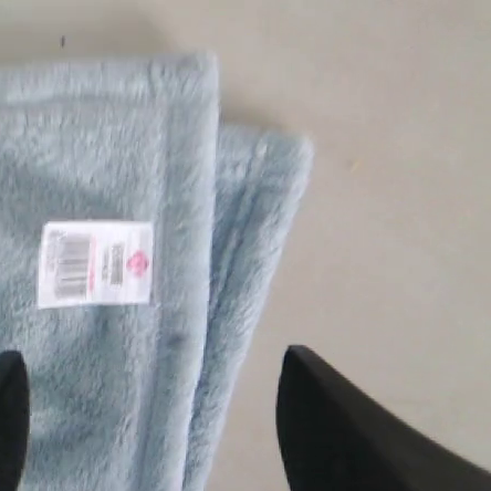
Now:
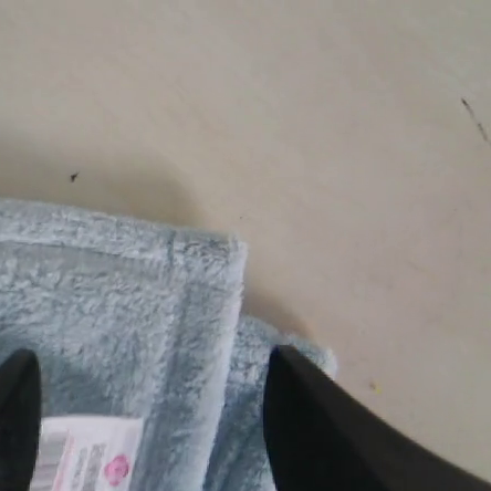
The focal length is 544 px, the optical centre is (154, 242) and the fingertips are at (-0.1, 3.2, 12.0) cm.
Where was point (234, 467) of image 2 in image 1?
[237, 250]
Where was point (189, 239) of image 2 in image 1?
[165, 65]
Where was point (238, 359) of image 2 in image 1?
[225, 161]
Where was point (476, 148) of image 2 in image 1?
out of view
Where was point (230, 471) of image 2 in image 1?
[234, 254]
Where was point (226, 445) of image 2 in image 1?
[229, 235]
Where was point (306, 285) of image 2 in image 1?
[277, 85]
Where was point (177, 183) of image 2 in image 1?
[150, 22]
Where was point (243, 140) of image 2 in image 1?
out of view
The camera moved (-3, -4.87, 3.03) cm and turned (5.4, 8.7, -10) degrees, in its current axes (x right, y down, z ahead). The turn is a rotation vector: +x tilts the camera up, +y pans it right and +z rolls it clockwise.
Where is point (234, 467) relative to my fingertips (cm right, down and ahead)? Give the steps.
Same point in image 1: (237, 250)
Lens distortion: small
Corrected for the turn = (237, 250) rotated by (-5.4, -8.7, 10) degrees = (147, 308)
Disparity in y = 308 - 467 = -159 px
Pixels from centre = 308 - 242 = 66 px
Depth = (focal length · move down - pixels from centre · move ahead) / disparity = (544 · (-4.87) - 66 · 3.03) / (-159) = (-2649.28 - 199.98) / (-159) = -2849.26 / (-159) = 17.9 cm
Right of the camera = (x - centre x) · depth / focal length = (234 - 154) · 17.9 / 544 = 2.6 cm
Down from the camera = (y - centre y) · depth / focal length = (467 - 242) · 17.9 / 544 = 7.4 cm
From the fingertips = (right, down, depth) - fingertips = (2.6, 7.4, 17.9) - (-0.1, 3.2, 12.0) = (2.7, 4.2, 5.9) cm
Between the fingers? no
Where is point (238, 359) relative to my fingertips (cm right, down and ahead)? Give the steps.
Same point in image 1: (225, 161)
Lens distortion: small
Corrected for the turn = (225, 161) rotated by (-5.4, -8.7, 10) degrees = (150, 219)
Disparity in y = 219 - 359 = -140 px
Pixels from centre = 219 - 242 = -23 px
Depth = (focal length · move down - pixels from centre · move ahead) / disparity = (544 · (-4.87) - (-23) · 3.03) / (-140) = (-2649.28 - (-69.69)) / (-140) = -2579.59 / (-140) = 18.4 cm
Right of the camera = (x - centre x) · depth / focal length = (238 - 154) · 18.4 / 544 = 2.8 cm
Down from the camera = (y - centre y) · depth / focal length = (359 - 242) · 18.4 / 544 = 4.0 cm
From the fingertips = (right, down, depth) - fingertips = (2.8, 4.0, 18.4) - (-0.1, 3.2, 12.0) = (2.9, 0.8, 6.4) cm
Between the fingers? no
